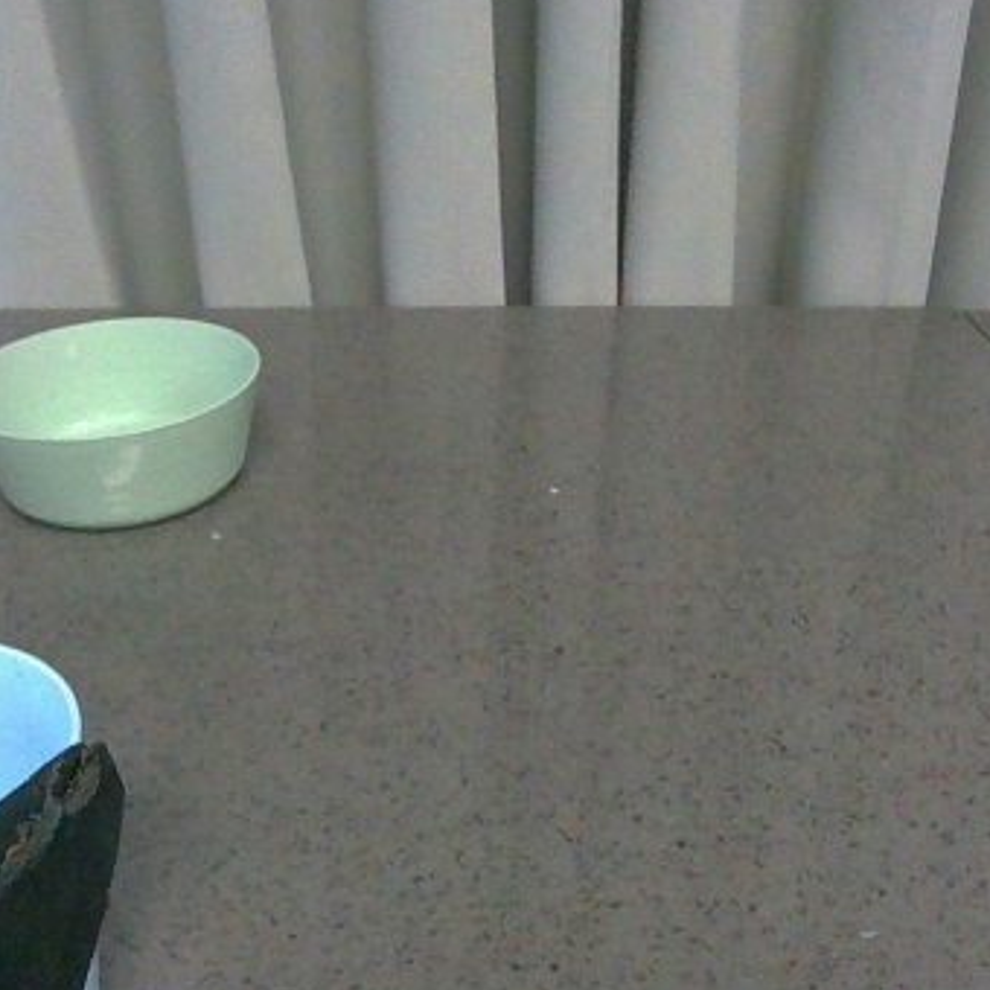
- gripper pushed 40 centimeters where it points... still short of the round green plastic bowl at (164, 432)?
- Nope
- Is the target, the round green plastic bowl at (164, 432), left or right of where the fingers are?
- Left
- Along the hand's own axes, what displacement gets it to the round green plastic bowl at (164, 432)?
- Left 11.3 centimeters, down 11.1 centimeters, forward 28.8 centimeters
